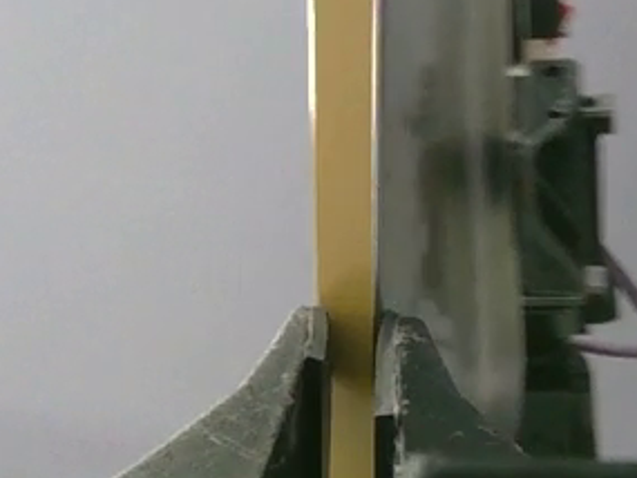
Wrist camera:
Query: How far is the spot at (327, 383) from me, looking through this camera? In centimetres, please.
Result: Depth: 10.9 cm.
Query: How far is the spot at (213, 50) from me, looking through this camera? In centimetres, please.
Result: Depth: 83.4 cm.
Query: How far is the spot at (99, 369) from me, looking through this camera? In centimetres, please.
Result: Depth: 89.5 cm.
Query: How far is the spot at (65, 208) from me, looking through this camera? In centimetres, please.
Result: Depth: 87.4 cm.
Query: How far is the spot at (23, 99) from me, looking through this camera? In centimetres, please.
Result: Depth: 86.2 cm.
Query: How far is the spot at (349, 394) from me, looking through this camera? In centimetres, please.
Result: Depth: 11.3 cm.
